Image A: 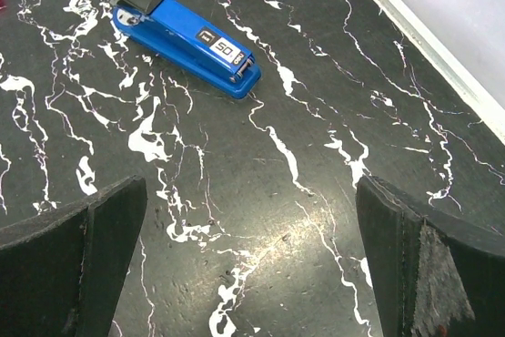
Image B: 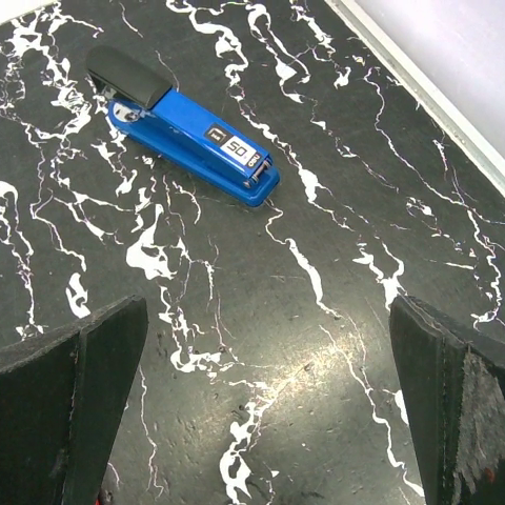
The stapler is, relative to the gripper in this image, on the left.
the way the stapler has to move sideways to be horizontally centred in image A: right.
